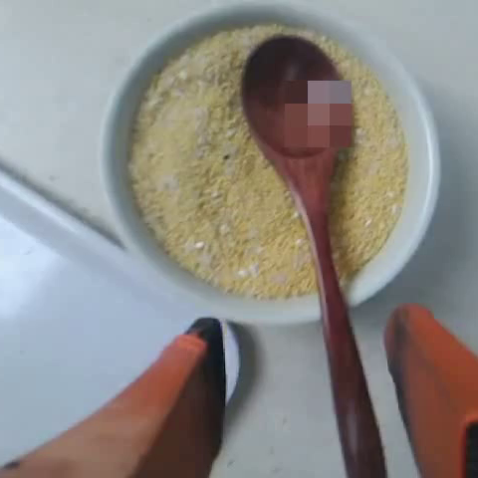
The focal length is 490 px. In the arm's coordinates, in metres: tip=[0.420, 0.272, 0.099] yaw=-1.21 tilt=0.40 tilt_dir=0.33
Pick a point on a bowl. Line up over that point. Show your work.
Bowl: at (217, 303)
Spot straight below the gripper: (304, 317)
Offset right in the image ≈ -0.032 m
Offset up in the image ≈ 0.005 m
Image right, in the arm's axes = (cos(yaw), sin(yaw)) = (cos(-1.21), sin(-1.21)) = (0.353, -0.936)
Image up, in the arm's axes = (-sin(yaw), cos(yaw)) = (0.936, 0.353)
Move = offset right * image right + offset up * image up = -0.032 * (0.353, -0.936) + 0.005 * (0.936, 0.353) = (-0.007, 0.032) m
Goal = tip + move = (0.420, 0.272) + (-0.007, 0.032) = (0.413, 0.304) m
Length of the move = sqrt((-0.007)^2 + 0.032^2) = 0.033 m
Lined up already (within 0.02 m)? 0.033 >= 0.02, so no
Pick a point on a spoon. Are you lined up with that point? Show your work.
Spoon: at (279, 69)
Spot straight below the gripper: (304, 317)
Offset right in the image ≈ -0.012 m
Offset up in the image ≈ 0.094 m
Image right, in the arm's axes = (cos(yaw), sin(yaw)) = (cos(-1.21), sin(-1.21)) = (0.353, -0.936)
Image up, in the arm's axes = (-sin(yaw), cos(yaw)) = (0.936, 0.353)
Move = offset right * image right + offset up * image up = -0.012 * (0.353, -0.936) + 0.094 * (0.936, 0.353) = (0.084, 0.044) m
Goal = tip + move = (0.420, 0.272) + (0.084, 0.044) = (0.504, 0.316) m
Length of the move = sqrt(0.084^2 + 0.044^2) = 0.095 m
Lined up (within 0.02 m)? 0.095 >= 0.02, so no
